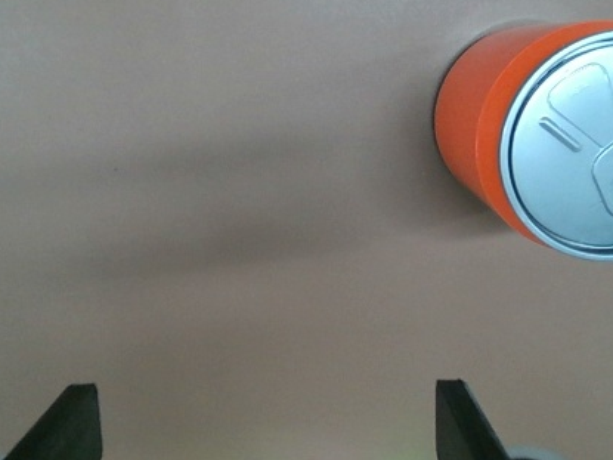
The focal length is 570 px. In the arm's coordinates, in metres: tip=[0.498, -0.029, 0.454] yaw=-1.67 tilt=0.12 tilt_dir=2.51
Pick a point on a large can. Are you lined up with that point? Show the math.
Large can: at (593, 130)
Spot straight below the gripper: (317, 143)
Error right in the picture ~ 0.200 m
Error up in the picture ~ 0.038 m
Picture right, in the arm's axes = (cos(yaw), sin(yaw)) = (cos(-1.67), sin(-1.67)) = (-0.099, -0.995)
Picture up, in the arm's axes = (-sin(yaw), cos(yaw)) = (0.995, -0.099)
Move = error right * picture right + error up * picture up = 0.200 * (-0.099, -0.995) + 0.038 * (0.995, -0.099) = (0.018, -0.203) m
Target = tip + move = (0.498, -0.029) + (0.018, -0.203) = (0.516, -0.232) m
Length of the move = sqrt(0.018**2 + (-0.203)**2) = 0.204 m
Lined up (within 0.02 m)? 0.204 >= 0.02, so no
